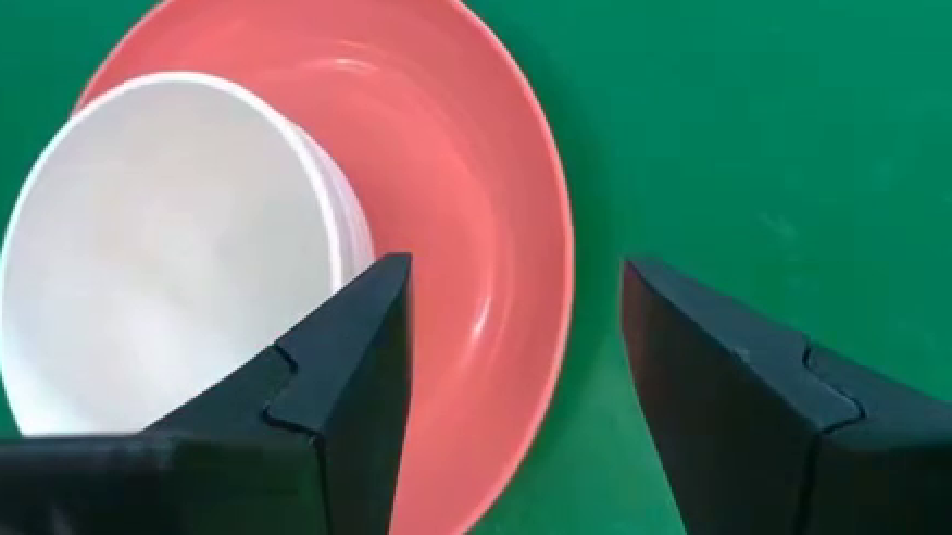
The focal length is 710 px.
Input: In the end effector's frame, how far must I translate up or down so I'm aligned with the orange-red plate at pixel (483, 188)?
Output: 44 millimetres down
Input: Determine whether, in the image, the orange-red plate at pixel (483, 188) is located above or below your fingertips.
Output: above
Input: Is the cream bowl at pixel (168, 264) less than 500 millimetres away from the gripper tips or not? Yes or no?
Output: yes
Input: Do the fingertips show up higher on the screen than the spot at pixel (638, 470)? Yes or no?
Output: yes
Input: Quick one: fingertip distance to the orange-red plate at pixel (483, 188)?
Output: 154 millimetres
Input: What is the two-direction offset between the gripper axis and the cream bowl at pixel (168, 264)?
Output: 135 millimetres left / 85 millimetres down
